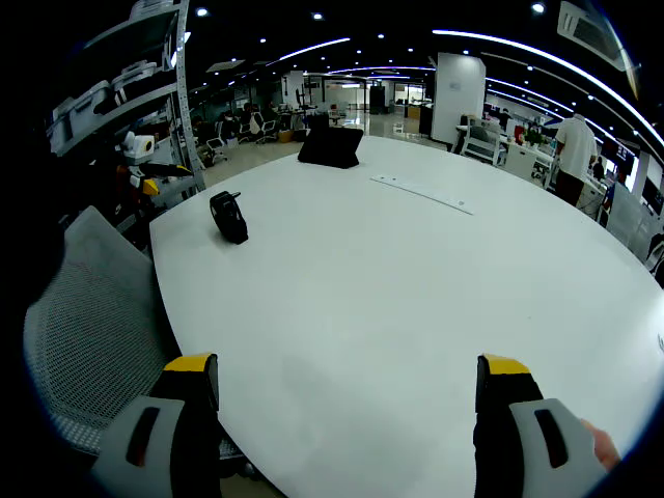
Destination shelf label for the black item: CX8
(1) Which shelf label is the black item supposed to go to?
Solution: Shelf label CX8
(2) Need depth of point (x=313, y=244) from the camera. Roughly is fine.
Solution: 378 millimeters
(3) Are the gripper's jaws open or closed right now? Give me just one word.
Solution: Open
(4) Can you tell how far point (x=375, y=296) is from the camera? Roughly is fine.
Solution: 288 millimeters
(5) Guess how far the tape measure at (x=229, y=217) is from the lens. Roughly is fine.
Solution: 365 millimeters
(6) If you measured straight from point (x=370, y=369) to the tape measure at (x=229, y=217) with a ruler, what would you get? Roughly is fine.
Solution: 341 millimeters
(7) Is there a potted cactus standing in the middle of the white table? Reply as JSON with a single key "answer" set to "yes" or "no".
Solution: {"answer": "no"}
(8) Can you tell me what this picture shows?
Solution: A wide-angle view over a white table with a few items on it, including a thin white strip and a couple of black objects, in a large office with a dark ceiling, strip lights and a person standing on the right.
